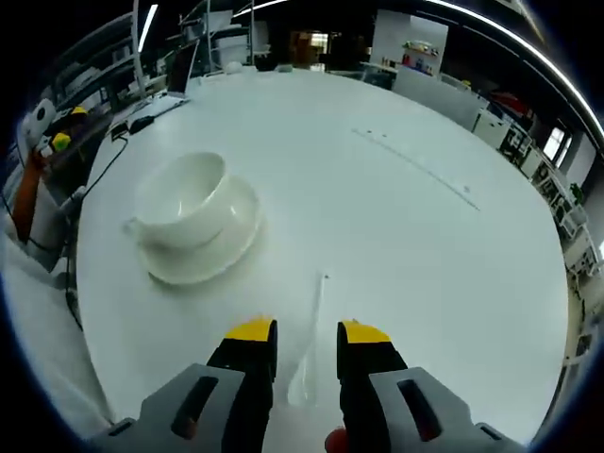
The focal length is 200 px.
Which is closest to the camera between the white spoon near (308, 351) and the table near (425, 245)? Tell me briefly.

The white spoon, it seems.

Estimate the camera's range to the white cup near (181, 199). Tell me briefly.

The camera is 7.3 inches from the white cup near (181, 199).

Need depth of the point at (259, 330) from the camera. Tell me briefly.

3.4 inches or so.

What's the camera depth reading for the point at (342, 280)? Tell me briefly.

Somewhere near 6.9 inches.

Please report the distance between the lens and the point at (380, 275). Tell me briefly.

Around 7.1 inches.

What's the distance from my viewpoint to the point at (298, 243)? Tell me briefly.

7.8 inches.

